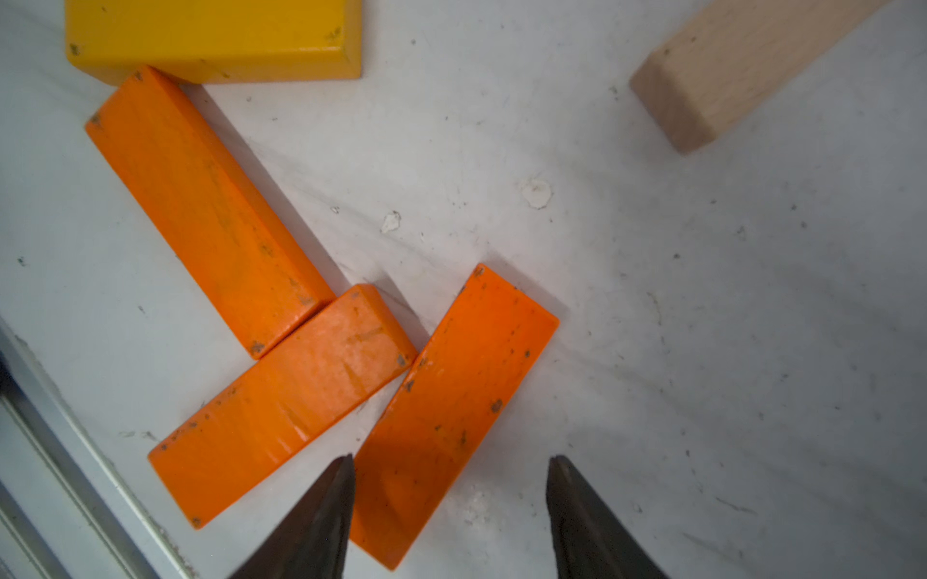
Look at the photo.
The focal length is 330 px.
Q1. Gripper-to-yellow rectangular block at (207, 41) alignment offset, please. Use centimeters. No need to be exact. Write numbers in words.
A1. seven centimetres to the left, eleven centimetres up

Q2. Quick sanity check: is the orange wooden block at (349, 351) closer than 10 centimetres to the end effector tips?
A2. yes

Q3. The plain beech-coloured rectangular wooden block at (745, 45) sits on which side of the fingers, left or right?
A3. right

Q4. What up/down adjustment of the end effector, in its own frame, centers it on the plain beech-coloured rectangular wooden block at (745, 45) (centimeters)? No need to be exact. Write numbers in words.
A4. ten centimetres up

